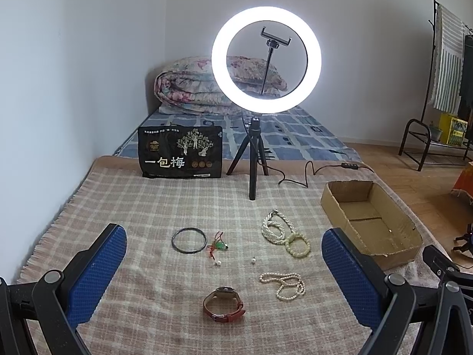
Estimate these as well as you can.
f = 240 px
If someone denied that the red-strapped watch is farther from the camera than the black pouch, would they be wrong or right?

right

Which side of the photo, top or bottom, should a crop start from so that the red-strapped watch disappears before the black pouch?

bottom

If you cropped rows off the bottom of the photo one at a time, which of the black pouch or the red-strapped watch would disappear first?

the red-strapped watch

